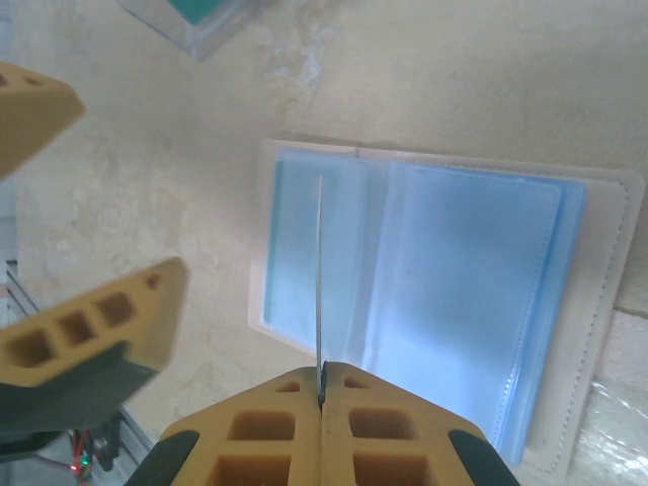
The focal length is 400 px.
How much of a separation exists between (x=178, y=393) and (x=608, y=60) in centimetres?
31.8

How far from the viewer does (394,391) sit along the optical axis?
0.078 meters

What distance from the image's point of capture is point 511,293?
136 millimetres

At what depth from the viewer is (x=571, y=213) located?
12.4 centimetres

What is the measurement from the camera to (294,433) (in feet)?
0.211

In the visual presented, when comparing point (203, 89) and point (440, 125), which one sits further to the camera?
point (203, 89)

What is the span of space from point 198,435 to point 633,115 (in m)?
0.139

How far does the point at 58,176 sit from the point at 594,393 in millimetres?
509

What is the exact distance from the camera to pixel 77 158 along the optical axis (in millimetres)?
398

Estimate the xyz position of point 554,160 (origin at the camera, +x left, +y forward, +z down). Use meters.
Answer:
(-0.076, 0.129, -0.026)

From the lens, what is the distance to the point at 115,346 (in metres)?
0.118

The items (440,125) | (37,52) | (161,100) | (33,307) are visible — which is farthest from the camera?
(33,307)

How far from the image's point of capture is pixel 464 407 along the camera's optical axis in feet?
0.493

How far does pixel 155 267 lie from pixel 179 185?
0.505ft

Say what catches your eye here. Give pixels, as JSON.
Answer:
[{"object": "credit card", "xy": [318, 294]}]

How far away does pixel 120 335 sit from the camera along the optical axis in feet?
0.395

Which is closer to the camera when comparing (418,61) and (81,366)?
(81,366)

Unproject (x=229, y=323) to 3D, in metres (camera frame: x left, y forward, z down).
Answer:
(0.058, 0.252, 0.052)
